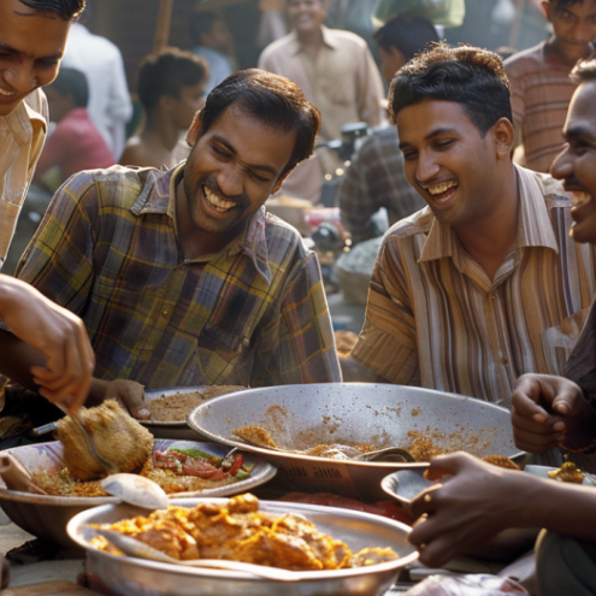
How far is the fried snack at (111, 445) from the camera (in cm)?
203.3
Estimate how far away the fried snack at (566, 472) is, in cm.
187.5
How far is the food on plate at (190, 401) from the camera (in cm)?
247.3
